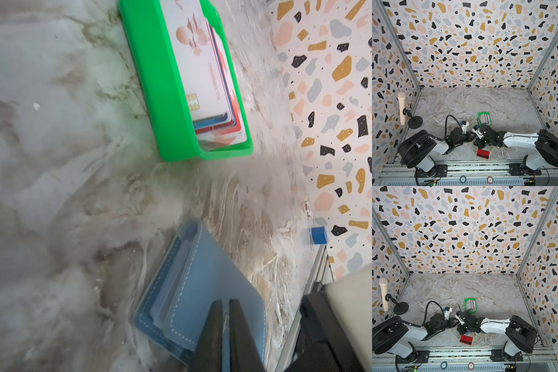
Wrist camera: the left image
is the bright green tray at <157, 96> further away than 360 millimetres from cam no
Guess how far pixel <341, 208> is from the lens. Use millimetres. approximately 542 millimetres
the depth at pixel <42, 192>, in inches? approximately 4.3 inches
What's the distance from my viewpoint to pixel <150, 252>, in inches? approximately 5.5 inches
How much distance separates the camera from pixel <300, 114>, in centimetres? approximately 59.1 centimetres
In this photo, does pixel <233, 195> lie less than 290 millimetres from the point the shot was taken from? yes
